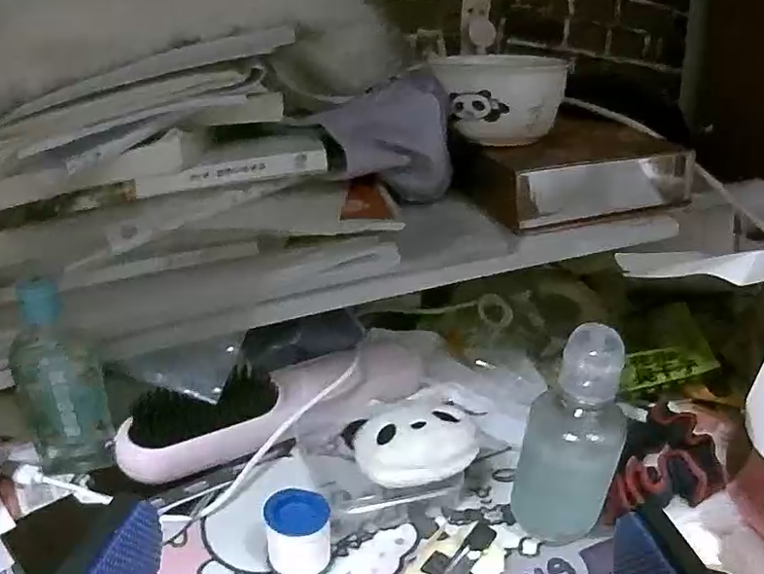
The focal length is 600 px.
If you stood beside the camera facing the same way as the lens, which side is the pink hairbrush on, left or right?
Left.
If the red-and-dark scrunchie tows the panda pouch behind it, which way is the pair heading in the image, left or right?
Right.
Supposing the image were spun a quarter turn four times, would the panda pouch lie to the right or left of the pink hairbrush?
Right.
